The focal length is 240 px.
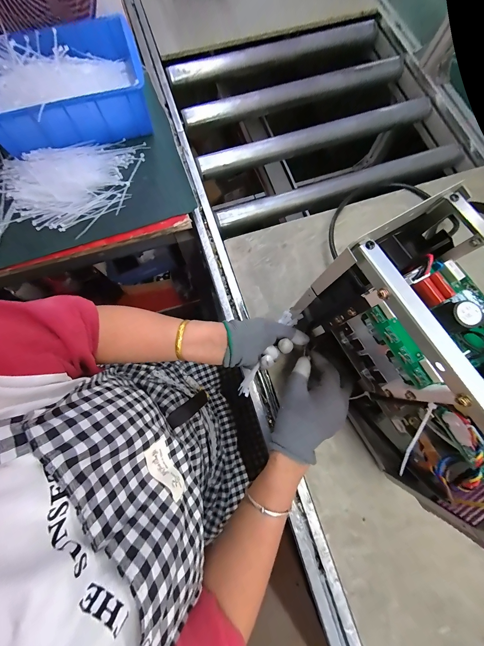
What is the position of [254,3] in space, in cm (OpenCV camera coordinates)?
(3.7, -96.8, 71.0)

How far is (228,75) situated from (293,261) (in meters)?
0.578

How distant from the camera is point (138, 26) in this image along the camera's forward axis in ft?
2.011

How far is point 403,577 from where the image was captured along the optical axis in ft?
1.120

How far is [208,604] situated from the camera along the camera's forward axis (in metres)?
0.263

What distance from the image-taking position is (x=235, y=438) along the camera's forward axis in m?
0.545

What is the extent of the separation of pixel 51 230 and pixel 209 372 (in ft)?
1.377

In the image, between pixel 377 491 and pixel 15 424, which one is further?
pixel 377 491

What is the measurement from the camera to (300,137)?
1.795 ft

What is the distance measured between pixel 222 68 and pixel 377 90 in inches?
16.11

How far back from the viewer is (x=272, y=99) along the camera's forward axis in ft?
1.915

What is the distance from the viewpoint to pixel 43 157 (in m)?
0.440

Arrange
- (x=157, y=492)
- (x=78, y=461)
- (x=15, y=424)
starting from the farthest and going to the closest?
1. (x=157, y=492)
2. (x=78, y=461)
3. (x=15, y=424)

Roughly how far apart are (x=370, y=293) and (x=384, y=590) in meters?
0.427

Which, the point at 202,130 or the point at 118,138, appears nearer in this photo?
the point at 118,138

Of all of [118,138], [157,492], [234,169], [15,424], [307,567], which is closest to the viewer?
[15,424]

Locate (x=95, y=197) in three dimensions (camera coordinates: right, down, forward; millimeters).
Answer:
(-280, -239, 446)

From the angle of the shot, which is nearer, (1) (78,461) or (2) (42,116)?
(1) (78,461)

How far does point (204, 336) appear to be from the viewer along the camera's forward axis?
0.332 meters

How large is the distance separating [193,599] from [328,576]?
212 mm

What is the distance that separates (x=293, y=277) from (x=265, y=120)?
1.635ft

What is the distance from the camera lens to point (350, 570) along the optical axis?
34.2 centimetres

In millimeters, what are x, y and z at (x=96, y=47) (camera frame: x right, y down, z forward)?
(-282, -535, 453)
